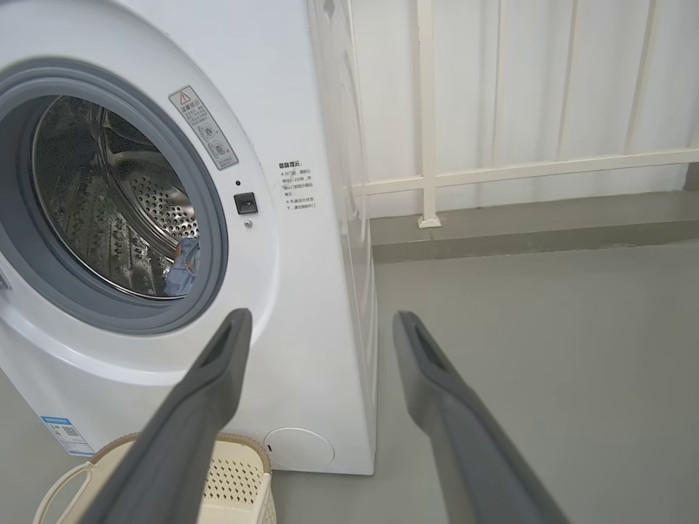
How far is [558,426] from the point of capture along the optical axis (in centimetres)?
58.7

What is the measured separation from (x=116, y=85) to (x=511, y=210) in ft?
3.79

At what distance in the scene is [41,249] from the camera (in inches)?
17.43

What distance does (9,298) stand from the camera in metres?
0.44

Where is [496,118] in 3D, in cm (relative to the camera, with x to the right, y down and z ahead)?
(41.0, -40.2, 103.5)

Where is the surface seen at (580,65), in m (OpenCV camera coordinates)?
(0.615, -0.524, 0.985)

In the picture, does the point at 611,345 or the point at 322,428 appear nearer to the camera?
the point at 322,428

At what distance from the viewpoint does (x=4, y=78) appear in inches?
12.15

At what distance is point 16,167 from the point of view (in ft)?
1.29

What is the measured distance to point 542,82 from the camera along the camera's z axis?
1.00m

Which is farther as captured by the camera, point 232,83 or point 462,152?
point 462,152

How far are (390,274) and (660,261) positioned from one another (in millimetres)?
700

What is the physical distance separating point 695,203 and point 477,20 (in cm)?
84.4

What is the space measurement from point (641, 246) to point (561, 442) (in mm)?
799

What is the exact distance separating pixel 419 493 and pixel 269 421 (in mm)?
235

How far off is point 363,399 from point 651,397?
1.644 feet

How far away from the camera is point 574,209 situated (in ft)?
3.80

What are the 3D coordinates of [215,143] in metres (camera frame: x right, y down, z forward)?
(-0.130, -0.116, 0.334)

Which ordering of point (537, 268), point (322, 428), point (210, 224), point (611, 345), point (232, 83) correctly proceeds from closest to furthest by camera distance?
point (232, 83) → point (210, 224) → point (322, 428) → point (611, 345) → point (537, 268)

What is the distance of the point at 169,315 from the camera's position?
17.36 inches

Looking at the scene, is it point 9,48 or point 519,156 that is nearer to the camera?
point 9,48

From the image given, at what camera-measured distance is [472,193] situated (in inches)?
47.37

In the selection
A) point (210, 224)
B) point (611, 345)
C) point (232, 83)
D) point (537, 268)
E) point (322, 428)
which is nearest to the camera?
point (232, 83)
